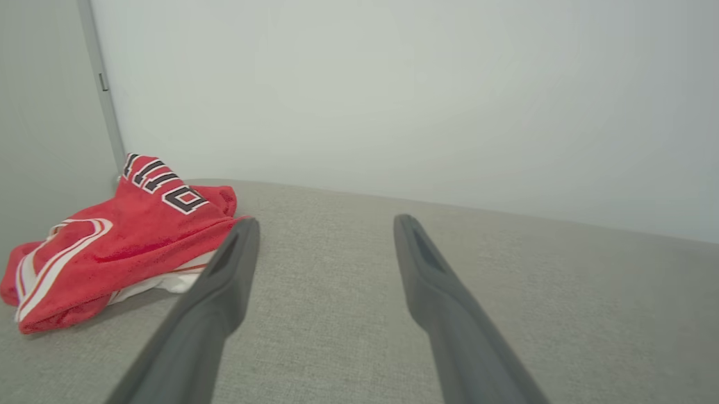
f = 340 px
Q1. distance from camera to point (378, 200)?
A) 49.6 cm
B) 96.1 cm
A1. A

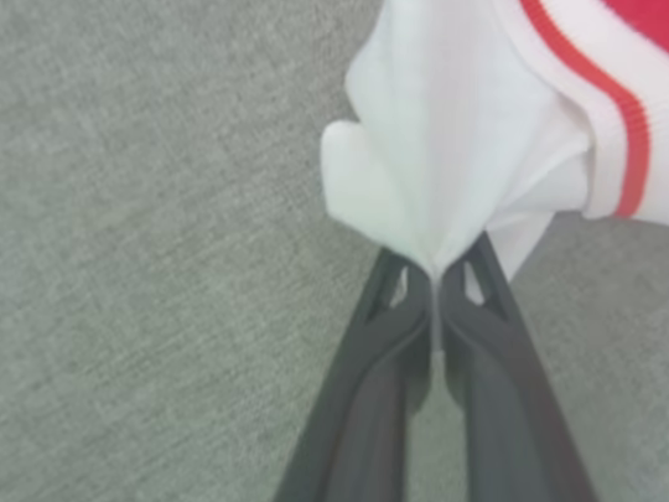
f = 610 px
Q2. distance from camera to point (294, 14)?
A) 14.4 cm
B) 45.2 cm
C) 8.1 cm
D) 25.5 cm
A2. A

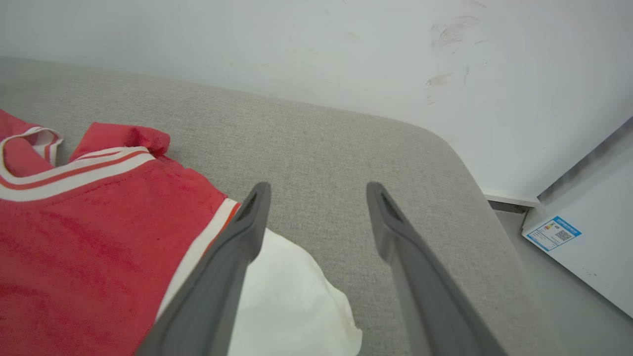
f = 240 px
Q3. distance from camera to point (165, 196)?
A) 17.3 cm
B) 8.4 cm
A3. A

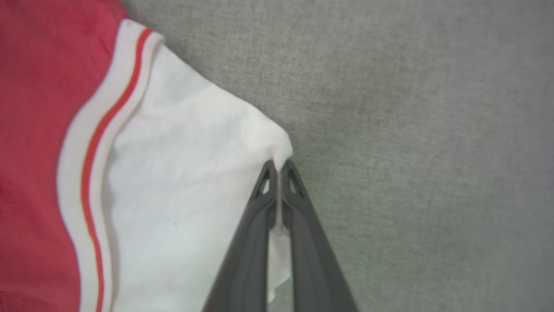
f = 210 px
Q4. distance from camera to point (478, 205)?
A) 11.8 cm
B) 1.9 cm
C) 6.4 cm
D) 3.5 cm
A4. A

